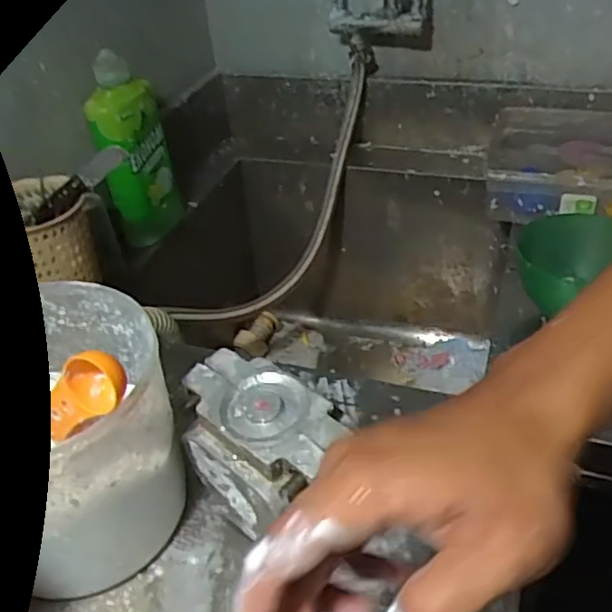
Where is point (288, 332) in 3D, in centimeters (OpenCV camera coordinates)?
(-2.9, 4.4, 104.2)

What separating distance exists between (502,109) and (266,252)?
1.355ft

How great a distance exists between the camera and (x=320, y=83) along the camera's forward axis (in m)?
0.881

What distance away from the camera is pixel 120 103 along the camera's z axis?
650 mm

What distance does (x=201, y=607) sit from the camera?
414mm

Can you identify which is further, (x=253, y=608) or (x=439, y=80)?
(x=439, y=80)

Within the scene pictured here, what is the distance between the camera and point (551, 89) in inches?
31.69

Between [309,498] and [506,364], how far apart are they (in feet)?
0.347

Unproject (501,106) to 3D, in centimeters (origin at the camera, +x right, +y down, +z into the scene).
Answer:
(25.7, -26.3, 83.0)

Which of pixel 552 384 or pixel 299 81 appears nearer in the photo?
pixel 552 384

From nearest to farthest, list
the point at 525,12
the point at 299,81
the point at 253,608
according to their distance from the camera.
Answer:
1. the point at 253,608
2. the point at 525,12
3. the point at 299,81

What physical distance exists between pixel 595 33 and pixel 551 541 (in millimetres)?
787

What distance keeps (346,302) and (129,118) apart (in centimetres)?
47.5

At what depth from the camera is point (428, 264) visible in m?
0.936

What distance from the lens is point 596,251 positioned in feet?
1.957

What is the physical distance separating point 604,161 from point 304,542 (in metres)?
0.711

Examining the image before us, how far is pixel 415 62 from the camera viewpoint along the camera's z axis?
0.872 m

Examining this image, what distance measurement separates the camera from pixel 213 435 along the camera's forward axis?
0.404m

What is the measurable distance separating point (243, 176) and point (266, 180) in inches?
1.28

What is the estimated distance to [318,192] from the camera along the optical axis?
0.912m

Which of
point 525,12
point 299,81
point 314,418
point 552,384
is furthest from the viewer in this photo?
point 299,81

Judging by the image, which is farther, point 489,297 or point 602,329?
point 489,297

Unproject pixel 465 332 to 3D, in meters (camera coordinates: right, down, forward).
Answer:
(0.249, 0.042, 0.984)
